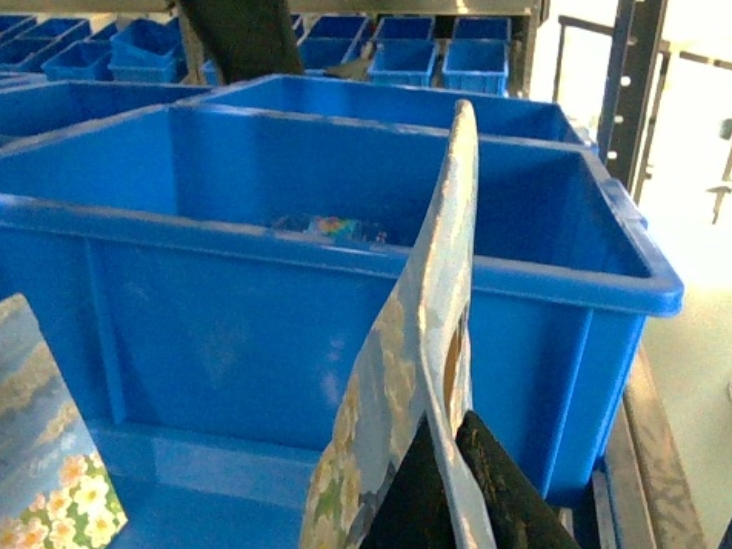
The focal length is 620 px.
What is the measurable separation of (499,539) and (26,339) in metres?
0.327

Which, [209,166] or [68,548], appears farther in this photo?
[209,166]

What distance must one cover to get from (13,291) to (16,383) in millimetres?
98

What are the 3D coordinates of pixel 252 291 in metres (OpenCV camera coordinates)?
(-0.065, 0.010, 0.364)

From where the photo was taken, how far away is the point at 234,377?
0.395 m

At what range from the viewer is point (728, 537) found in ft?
0.784

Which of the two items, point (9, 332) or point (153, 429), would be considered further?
point (153, 429)

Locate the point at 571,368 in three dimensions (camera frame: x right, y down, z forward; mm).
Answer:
(118, 54, 346)

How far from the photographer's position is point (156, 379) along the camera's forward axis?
0.409 m

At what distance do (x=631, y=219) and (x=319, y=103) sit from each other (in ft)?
2.112

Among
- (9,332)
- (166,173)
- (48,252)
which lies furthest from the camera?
(166,173)

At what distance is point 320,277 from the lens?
35.0 cm

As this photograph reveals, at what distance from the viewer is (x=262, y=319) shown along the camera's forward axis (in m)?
0.371

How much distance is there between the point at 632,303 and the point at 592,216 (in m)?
0.191

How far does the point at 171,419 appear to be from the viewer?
0.423 meters

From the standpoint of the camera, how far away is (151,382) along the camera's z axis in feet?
1.348

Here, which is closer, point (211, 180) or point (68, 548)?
point (68, 548)

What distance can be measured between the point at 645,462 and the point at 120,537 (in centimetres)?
33.9

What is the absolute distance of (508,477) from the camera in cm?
7.8

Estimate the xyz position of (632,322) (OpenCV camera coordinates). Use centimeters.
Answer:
(14.6, 2.6, 32.9)

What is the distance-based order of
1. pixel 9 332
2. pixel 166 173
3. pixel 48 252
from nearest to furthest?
pixel 9 332 → pixel 48 252 → pixel 166 173

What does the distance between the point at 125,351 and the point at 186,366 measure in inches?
1.64

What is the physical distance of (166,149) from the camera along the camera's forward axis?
695mm
